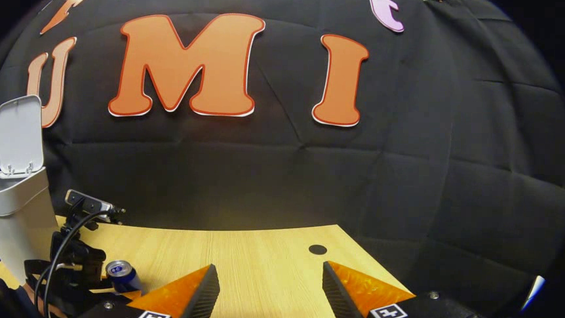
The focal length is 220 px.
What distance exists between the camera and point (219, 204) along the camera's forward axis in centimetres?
57.4

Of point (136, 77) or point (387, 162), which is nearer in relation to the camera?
point (136, 77)

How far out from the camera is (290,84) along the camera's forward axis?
0.531m

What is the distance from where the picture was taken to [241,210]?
1.962 feet

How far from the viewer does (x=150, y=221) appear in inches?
20.71

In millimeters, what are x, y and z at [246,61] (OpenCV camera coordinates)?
(-83, -281, 476)

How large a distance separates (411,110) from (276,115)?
50.8 cm

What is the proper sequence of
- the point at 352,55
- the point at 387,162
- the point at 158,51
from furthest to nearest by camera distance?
the point at 387,162 → the point at 352,55 → the point at 158,51

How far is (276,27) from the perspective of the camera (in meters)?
0.472

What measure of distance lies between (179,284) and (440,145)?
88.9 centimetres

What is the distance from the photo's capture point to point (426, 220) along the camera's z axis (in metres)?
0.710

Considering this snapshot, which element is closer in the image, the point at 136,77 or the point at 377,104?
the point at 136,77

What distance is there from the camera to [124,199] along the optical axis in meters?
0.481

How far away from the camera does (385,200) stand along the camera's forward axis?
0.728 metres

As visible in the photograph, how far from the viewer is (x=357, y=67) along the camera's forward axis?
1.870 feet

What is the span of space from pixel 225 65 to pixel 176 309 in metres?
0.534

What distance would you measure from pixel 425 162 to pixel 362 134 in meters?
0.308

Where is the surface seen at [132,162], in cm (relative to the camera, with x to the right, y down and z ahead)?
(-39.8, 0.4, 46.2)

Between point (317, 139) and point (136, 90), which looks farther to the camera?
point (317, 139)

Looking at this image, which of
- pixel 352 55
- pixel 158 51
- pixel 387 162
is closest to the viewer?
pixel 158 51

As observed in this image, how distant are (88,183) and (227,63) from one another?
552 mm

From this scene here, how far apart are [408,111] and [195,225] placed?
0.848m

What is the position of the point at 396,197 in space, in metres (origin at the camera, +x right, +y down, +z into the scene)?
(0.445, 0.156, 0.719)
